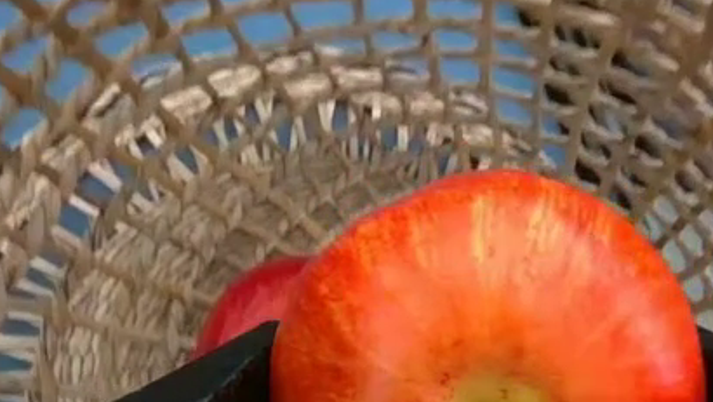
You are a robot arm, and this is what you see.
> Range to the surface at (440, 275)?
7.6 cm.
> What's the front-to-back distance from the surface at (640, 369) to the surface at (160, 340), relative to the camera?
18.0 cm.
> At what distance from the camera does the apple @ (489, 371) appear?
7.4 cm.
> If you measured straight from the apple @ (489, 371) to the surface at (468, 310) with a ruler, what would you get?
0.9 cm.
